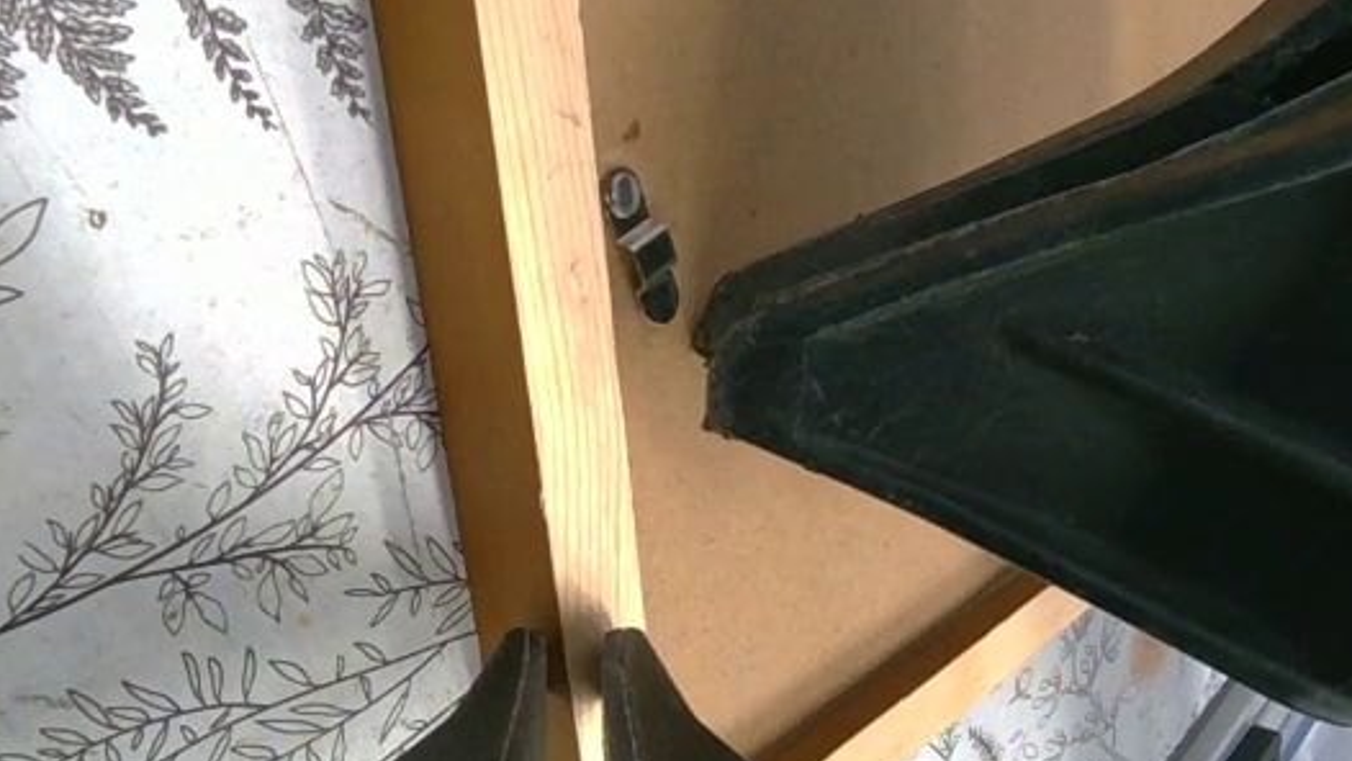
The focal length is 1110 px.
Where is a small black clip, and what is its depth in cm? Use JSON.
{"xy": [641, 232], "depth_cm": 15.2}
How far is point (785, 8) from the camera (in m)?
0.16
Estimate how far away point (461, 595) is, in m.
0.16
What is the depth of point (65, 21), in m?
0.11
